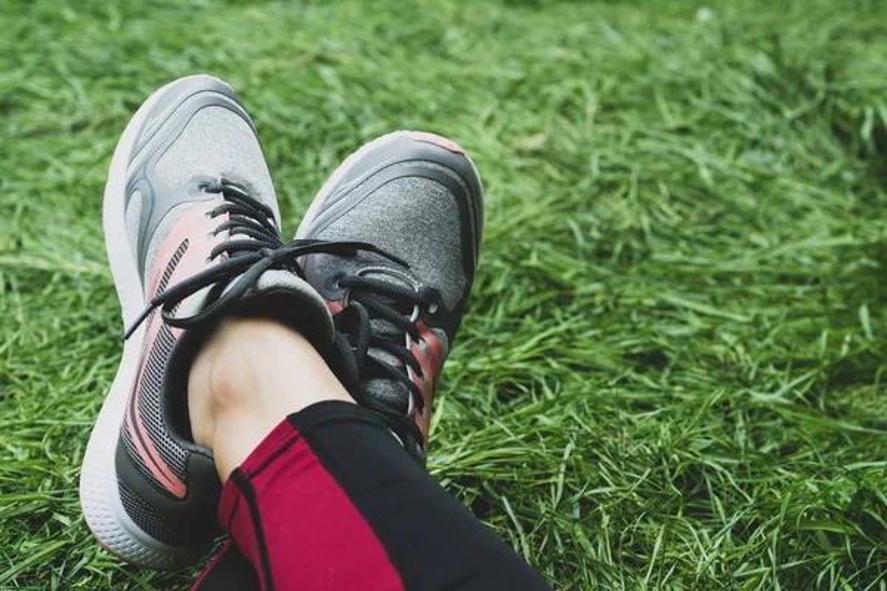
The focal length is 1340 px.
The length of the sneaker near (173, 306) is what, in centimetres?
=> Approximately 25.2 centimetres.
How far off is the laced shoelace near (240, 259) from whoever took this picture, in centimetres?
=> That's 65.4 centimetres.
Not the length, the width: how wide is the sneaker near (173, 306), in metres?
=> 0.111 metres wide.
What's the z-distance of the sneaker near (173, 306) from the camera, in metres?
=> The depth is 0.657 metres.
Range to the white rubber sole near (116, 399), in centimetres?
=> Approximately 72.1 centimetres.
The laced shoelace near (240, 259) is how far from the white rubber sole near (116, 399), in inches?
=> About 5.0 inches.
